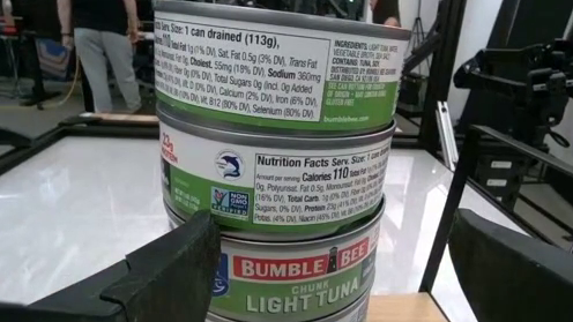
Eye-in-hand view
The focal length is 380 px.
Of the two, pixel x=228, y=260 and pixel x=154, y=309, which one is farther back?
pixel x=228, y=260
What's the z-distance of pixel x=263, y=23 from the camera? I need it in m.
0.101
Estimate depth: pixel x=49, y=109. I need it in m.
2.821
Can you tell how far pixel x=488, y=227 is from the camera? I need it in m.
0.088
